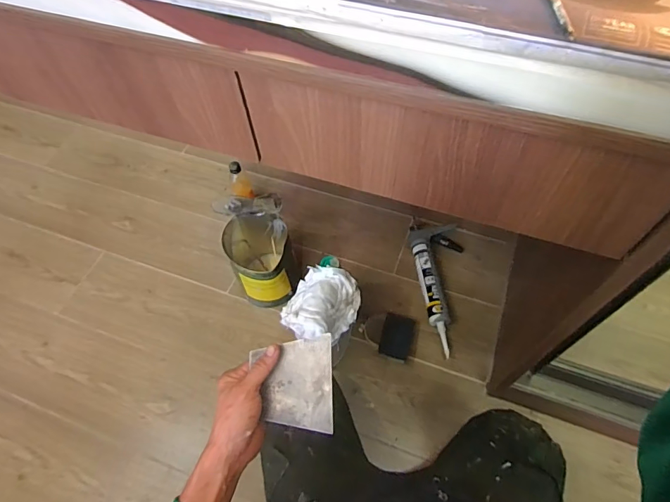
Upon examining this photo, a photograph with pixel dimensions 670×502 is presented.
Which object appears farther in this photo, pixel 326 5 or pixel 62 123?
pixel 62 123

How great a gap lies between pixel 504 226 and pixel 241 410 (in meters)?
0.36

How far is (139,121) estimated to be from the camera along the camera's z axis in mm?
589

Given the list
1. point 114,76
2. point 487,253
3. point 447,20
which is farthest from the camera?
point 487,253

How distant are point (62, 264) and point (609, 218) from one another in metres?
1.24

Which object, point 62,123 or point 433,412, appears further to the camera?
point 62,123

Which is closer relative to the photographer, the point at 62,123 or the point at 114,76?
the point at 114,76

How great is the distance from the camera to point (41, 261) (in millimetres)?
1136

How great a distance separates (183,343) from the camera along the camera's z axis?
0.99 metres

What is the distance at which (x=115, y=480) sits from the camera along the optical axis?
83.5cm

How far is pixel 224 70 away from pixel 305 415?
1.270 ft

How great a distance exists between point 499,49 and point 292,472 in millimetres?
609

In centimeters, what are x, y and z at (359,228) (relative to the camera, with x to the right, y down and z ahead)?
(6.9, -6.2, 117.6)

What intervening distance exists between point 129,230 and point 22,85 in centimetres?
60.2

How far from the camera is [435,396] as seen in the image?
0.91 m

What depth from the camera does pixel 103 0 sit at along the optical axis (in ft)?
1.41

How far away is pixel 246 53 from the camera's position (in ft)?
1.36

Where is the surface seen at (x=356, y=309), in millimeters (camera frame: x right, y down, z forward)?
(44, 117, 839)

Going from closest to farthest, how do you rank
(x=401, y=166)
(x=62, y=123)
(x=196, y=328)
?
(x=401, y=166) → (x=196, y=328) → (x=62, y=123)

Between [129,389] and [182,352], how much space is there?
133mm

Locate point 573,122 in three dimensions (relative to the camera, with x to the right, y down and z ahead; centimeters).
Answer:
(19.7, -10.6, 34.3)

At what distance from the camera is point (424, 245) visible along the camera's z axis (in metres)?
1.07

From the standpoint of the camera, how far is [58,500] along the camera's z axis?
0.82 meters
